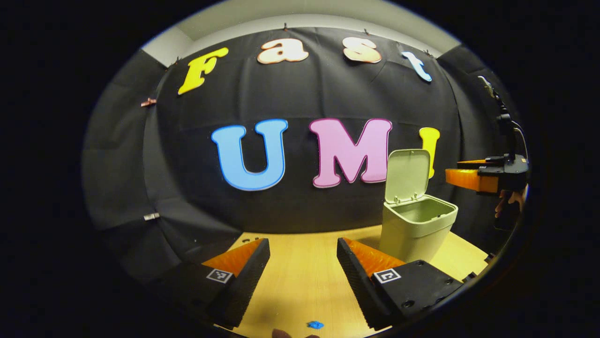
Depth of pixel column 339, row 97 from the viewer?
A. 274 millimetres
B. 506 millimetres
B. 506 millimetres

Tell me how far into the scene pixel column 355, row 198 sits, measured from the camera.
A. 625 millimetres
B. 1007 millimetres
A. 625 millimetres

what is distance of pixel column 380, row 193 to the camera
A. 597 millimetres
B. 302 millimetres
A. 597 millimetres

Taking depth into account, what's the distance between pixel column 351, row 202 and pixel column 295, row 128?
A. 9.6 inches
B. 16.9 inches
B. 16.9 inches

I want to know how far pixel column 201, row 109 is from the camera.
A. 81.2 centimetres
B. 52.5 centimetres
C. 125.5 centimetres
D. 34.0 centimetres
B. 52.5 centimetres

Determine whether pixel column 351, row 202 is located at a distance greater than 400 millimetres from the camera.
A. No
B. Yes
B. Yes

